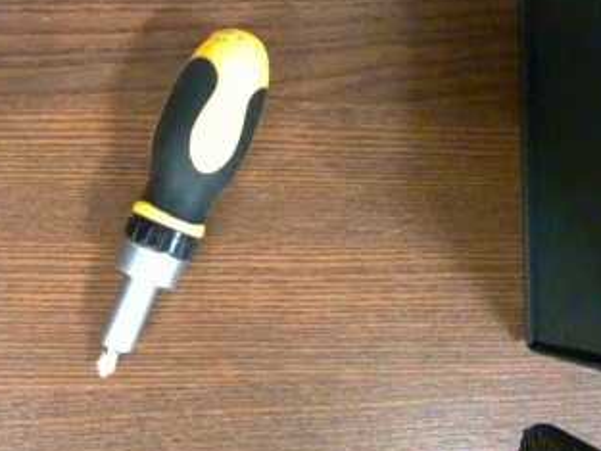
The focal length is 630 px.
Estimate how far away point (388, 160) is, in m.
0.23
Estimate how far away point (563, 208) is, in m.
0.21
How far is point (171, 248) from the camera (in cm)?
19.5
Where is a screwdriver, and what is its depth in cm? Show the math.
Pixel: (212, 112)
Edges: (98, 370), (247, 34)
Size in the image = sqrt((247 - 98)^2 + (370 - 34)^2) = 368 px
Physical size: about 11.9 cm
Distance = focal length * physical size / size in the image = 630 * 11.9 / 368 = 20.4 cm
